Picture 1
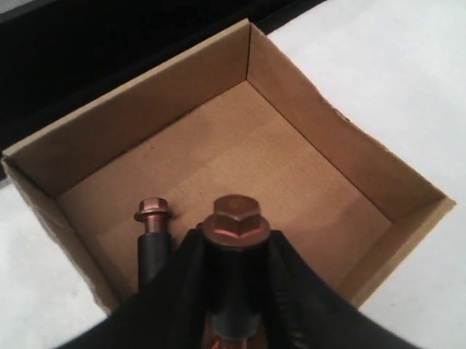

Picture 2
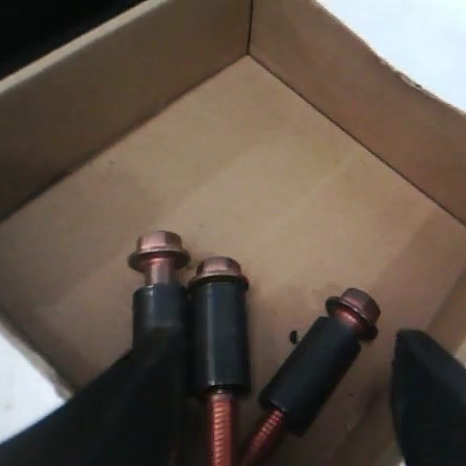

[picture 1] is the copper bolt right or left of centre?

left

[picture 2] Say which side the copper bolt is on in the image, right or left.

left

